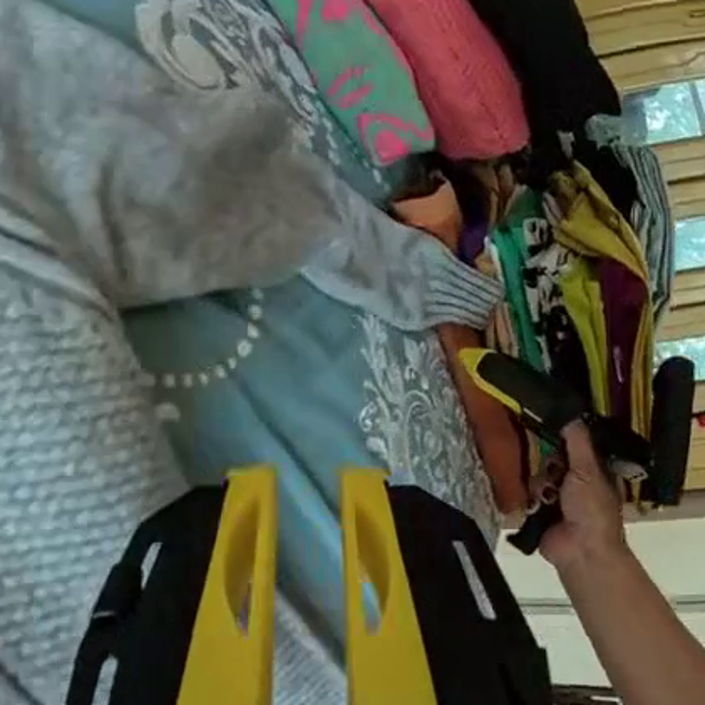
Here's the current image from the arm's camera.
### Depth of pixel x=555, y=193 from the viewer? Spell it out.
Sixty centimetres.

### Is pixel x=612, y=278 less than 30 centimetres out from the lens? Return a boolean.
False

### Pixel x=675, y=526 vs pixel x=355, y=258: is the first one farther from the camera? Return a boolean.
True

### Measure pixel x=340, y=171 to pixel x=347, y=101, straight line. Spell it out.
Seven centimetres.

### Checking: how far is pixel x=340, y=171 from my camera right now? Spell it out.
Forty-three centimetres.

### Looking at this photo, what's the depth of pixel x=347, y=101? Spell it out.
Forty-three centimetres.

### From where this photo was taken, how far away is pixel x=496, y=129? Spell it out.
Forty-three centimetres.

